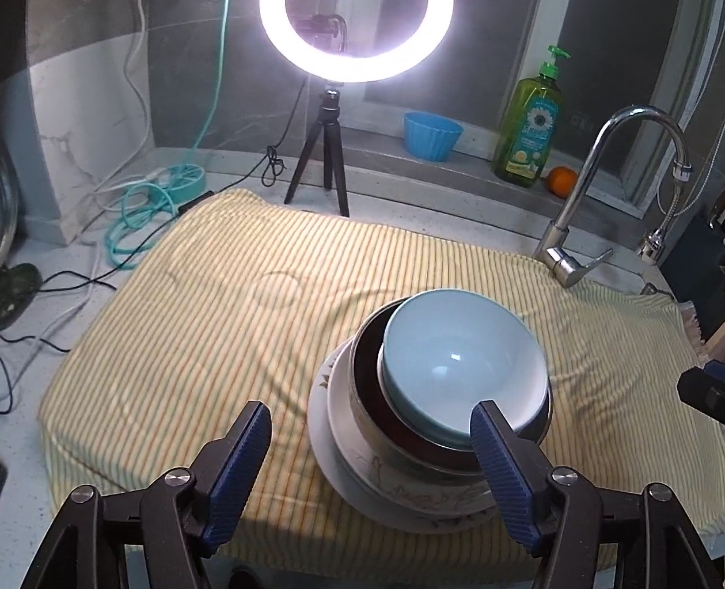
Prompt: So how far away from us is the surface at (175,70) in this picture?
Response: The distance from the camera to the surface at (175,70) is 526 millimeters.

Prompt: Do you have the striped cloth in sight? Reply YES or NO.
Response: YES

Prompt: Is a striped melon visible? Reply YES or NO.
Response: NO

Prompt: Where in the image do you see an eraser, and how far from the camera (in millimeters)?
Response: I'd need a view that shows the eraser, and this one doesn't.

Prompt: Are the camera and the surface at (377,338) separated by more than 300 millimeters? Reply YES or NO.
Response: NO

